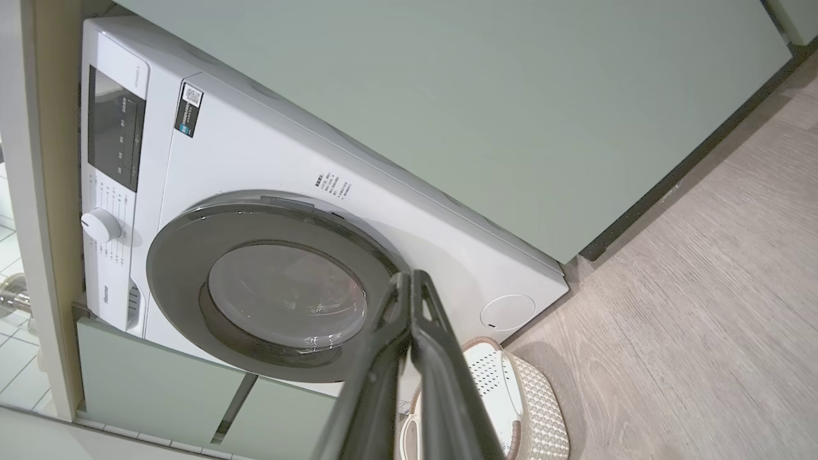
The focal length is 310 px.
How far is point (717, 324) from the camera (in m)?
0.394
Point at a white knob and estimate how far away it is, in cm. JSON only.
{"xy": [101, 225], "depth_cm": 49.0}
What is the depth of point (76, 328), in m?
0.662
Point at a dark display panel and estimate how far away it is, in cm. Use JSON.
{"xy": [115, 137], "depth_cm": 42.8}
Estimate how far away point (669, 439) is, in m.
0.383
